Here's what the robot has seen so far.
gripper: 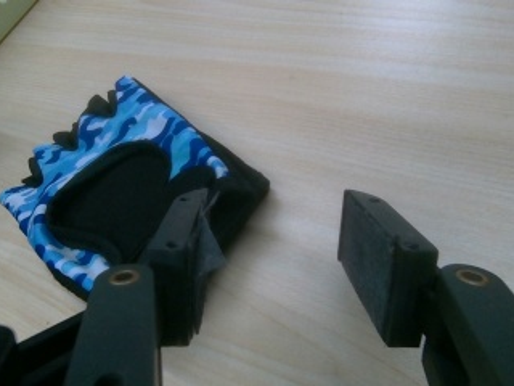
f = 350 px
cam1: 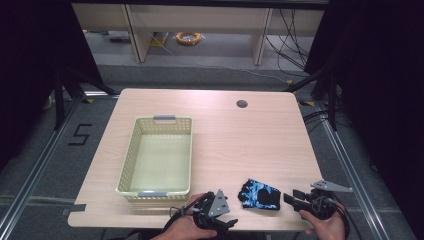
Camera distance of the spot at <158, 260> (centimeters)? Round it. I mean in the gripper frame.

7

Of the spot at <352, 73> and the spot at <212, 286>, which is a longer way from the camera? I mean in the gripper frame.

spot at <352, 73>

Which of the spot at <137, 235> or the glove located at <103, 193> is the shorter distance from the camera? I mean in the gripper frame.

spot at <137, 235>

